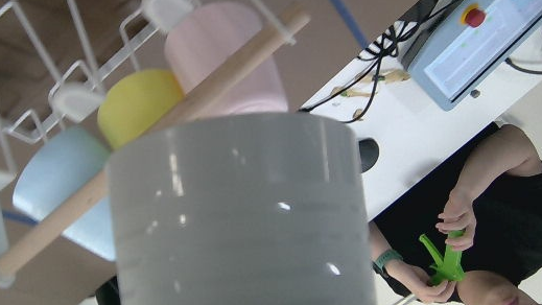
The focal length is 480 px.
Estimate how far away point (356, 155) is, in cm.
13.3
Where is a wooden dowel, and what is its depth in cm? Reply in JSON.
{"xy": [267, 40], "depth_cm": 25.0}
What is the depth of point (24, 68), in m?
0.400
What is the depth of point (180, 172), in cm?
11.1
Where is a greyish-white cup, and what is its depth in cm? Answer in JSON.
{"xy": [239, 215], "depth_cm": 10.6}
